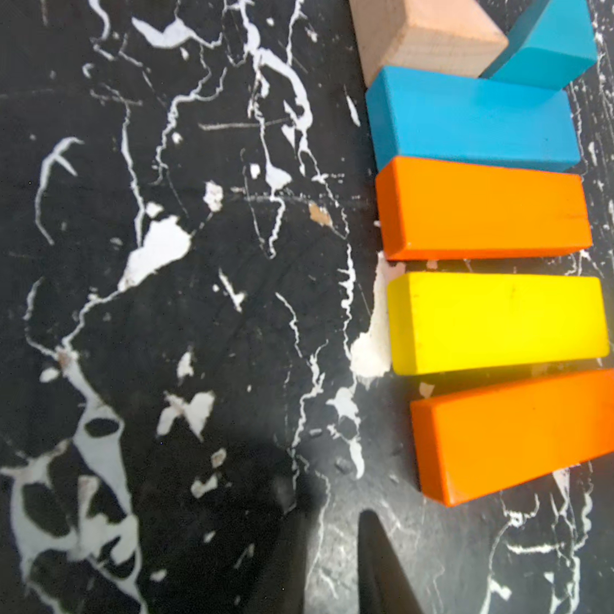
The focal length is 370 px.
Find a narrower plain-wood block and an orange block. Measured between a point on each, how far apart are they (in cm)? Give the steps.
Narrower plain-wood block: at (432, 35), depth ≈ 11.4 cm
Orange block: at (498, 436), depth ≈ 11.6 cm
Difference across the image ≈ 11.8 cm
Depth difference = 11.6 - 11.4 = 0.2 cm
Straight-line distance = sqrt(difference across the image^2 + depth difference^2) = sqrt(11.8^2 + 0.2^2) = 11.8 cm
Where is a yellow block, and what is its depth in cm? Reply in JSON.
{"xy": [465, 320], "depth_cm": 11.6}
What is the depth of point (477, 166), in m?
0.130
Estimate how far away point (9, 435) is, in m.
0.086
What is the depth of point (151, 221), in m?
0.103
